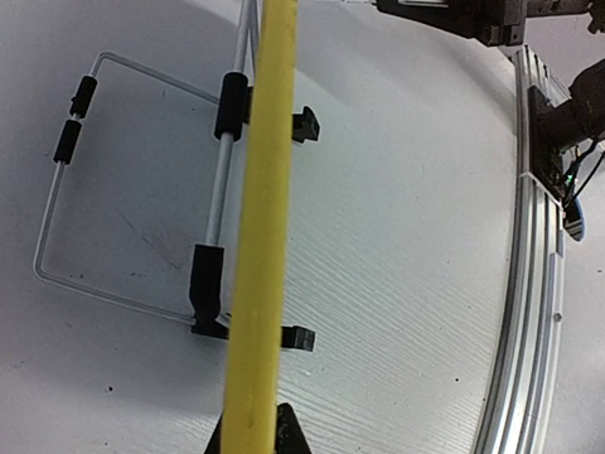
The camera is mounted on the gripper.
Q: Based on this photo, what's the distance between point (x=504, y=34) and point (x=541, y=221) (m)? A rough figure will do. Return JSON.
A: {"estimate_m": 0.29}
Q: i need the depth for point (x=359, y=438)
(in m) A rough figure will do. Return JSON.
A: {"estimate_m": 0.28}
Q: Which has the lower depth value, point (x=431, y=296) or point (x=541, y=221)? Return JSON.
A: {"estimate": "point (x=431, y=296)"}
